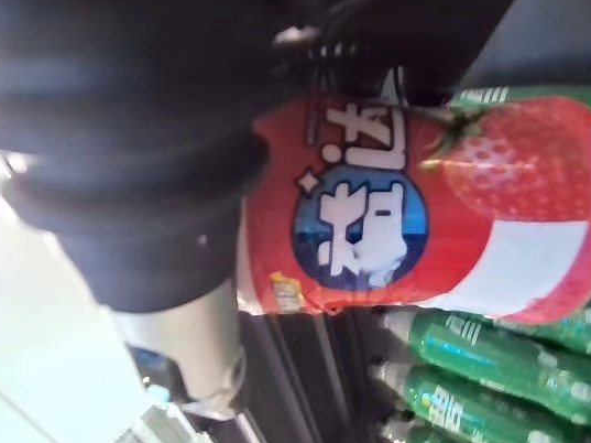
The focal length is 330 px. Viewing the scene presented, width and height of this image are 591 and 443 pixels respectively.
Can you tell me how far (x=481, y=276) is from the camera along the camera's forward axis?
77mm

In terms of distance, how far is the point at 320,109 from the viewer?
0.08m

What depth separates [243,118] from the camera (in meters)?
0.06

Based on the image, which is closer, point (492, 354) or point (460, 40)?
point (460, 40)

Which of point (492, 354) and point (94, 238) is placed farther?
point (492, 354)

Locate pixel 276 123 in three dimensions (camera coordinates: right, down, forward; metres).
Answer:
(-0.004, -0.022, 0.074)

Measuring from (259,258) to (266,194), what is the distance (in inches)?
0.58

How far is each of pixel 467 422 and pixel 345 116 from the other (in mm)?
374

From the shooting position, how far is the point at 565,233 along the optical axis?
73mm

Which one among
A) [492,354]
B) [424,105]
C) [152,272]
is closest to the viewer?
[152,272]

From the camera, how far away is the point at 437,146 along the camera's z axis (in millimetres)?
76

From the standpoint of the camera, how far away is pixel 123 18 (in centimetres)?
4.1

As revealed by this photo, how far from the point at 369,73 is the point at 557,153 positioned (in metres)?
0.05

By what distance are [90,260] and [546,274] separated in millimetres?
97

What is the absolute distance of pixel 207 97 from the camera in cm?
5.0

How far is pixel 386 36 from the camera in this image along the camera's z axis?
7.6 centimetres

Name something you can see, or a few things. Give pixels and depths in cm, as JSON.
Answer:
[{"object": "gum", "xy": [435, 217], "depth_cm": 7.4}]

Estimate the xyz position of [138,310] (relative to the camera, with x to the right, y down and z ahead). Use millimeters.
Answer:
(-33, 18, 68)
